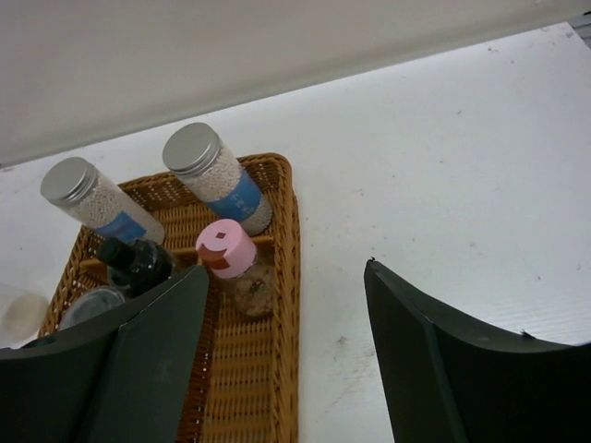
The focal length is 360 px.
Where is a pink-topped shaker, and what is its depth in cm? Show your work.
Pixel: (226, 249)
Opposite edges: (220, 281), (262, 253)
Span in pixels = √((262 − 220)² + (281 − 253)²) = 50 px
Physical span ≈ 4.8 cm
Depth = focal length × physical span ÷ span in pixels = 360 × 4.8 ÷ 50 = 34.6 cm
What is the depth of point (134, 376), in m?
0.08
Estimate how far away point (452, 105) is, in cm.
49.9
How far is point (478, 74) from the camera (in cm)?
51.8
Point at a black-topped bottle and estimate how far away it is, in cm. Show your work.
Pixel: (140, 265)
Opposite edges: (107, 275), (162, 247)
Span in pixels = √((162 − 107)² + (275 − 247)²) = 62 px
Physical span ≈ 5.7 cm
Depth = focal length × physical span ÷ span in pixels = 360 × 5.7 ÷ 62 = 33.1 cm
